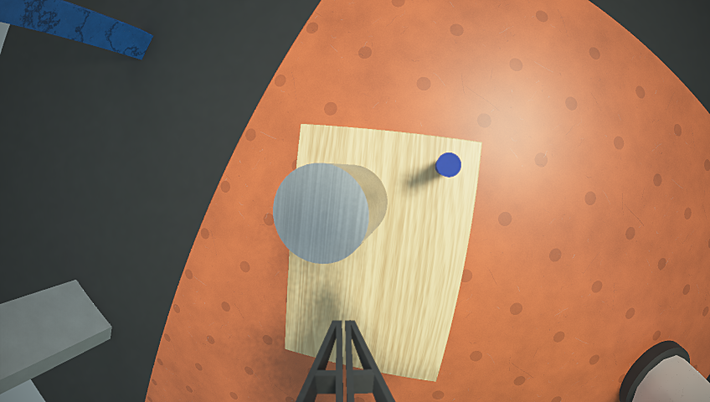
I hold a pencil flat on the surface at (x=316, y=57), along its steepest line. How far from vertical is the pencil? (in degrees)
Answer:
About 90°
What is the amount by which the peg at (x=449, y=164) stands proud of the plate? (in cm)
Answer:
About 6.0 cm
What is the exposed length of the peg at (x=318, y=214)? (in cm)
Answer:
About 5.8 cm
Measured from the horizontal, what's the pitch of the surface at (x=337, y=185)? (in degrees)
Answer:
About 0°
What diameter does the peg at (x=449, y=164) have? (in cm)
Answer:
About 1.0 cm
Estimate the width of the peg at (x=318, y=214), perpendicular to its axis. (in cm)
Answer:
About 4.5 cm
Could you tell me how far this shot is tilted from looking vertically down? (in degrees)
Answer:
About 14°
